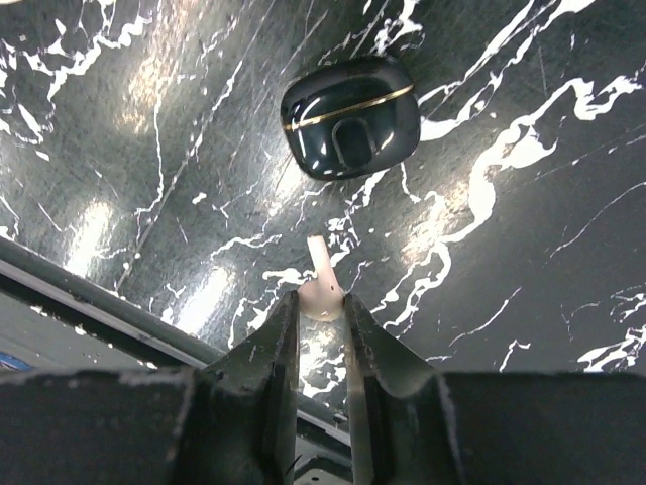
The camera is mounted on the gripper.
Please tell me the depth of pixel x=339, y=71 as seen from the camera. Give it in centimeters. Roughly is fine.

15

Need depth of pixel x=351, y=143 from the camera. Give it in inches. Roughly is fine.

6

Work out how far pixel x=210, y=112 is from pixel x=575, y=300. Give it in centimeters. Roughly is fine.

21

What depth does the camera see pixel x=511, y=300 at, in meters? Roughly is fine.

0.21

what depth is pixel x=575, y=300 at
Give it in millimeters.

211

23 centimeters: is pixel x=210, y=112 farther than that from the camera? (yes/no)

No.

